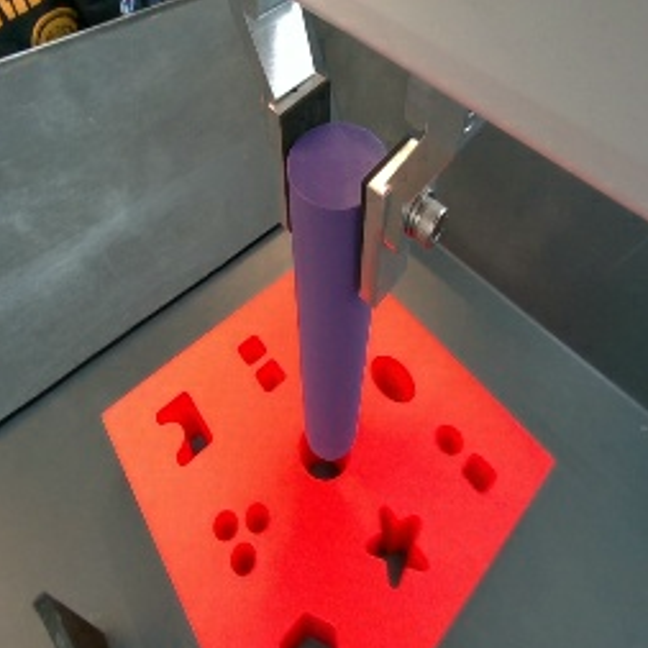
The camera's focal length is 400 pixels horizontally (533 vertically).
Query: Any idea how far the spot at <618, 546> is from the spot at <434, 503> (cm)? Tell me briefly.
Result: Close to 15.3 cm.
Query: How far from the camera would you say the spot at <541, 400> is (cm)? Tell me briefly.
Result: 35.1 cm or so.
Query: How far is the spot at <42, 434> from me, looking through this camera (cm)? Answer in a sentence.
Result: The camera is 32.4 cm from the spot at <42, 434>.
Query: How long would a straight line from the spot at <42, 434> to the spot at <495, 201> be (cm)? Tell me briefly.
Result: About 43.6 cm apart.
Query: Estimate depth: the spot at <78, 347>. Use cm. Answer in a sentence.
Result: The depth is 35.1 cm.
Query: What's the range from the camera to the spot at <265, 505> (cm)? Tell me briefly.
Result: Looks like 25.1 cm.
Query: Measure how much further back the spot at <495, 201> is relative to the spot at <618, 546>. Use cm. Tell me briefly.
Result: Roughly 10.0 cm.
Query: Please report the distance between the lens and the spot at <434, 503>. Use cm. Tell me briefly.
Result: Depth: 25.4 cm.
